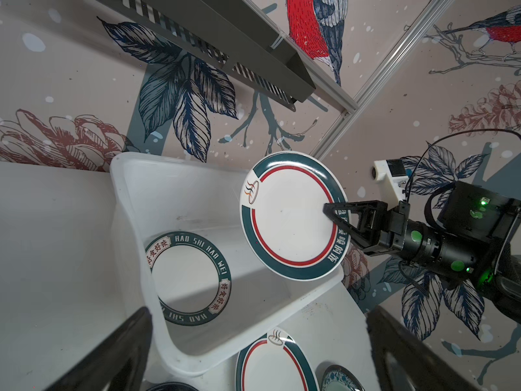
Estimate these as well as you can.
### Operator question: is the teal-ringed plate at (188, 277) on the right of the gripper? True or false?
false

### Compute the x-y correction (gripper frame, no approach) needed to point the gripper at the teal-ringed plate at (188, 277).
left: 13.4 cm, then down: 24.5 cm

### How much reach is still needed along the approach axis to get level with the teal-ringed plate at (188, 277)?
25.2 cm

